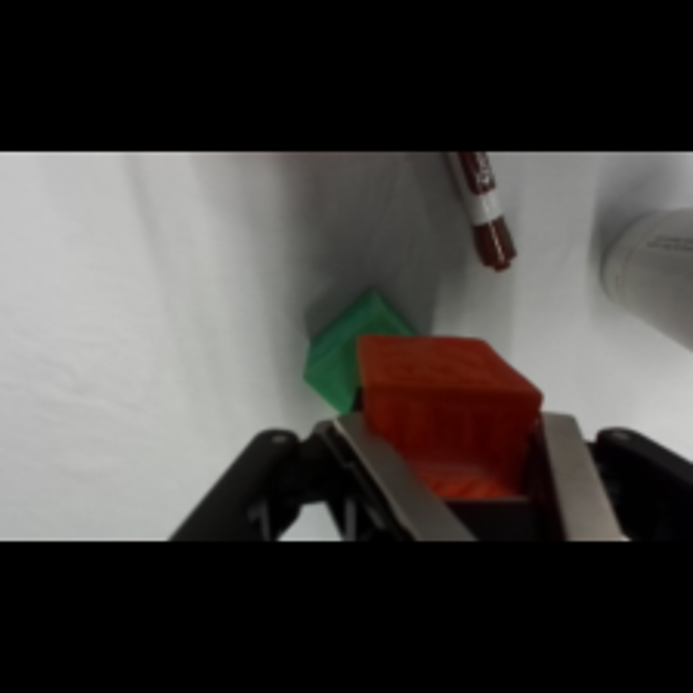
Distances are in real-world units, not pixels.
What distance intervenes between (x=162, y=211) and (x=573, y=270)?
0.798 feet

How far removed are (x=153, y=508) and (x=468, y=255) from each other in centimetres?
28.9

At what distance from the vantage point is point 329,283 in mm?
226

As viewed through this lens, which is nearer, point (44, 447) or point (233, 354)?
point (233, 354)

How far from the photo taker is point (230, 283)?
22.5cm

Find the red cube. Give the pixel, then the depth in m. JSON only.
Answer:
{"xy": [447, 406], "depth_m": 0.110}

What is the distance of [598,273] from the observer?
227 mm

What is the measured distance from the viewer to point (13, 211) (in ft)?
0.688

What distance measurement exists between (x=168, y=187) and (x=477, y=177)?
0.167 metres

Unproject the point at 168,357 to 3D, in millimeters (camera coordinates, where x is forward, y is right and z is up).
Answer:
(242, -116, -4)

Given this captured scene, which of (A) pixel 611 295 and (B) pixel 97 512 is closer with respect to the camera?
(A) pixel 611 295

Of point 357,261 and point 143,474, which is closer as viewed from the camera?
point 357,261

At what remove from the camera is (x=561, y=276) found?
0.227 meters

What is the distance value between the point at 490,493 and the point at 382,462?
0.045 metres

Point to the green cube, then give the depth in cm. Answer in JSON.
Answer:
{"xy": [344, 357], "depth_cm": 19.1}

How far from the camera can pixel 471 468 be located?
11.5 centimetres

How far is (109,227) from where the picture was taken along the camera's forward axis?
8.40 inches

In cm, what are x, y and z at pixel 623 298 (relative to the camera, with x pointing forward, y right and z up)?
(21.4, 15.8, 3.0)

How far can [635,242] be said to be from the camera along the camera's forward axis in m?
0.202
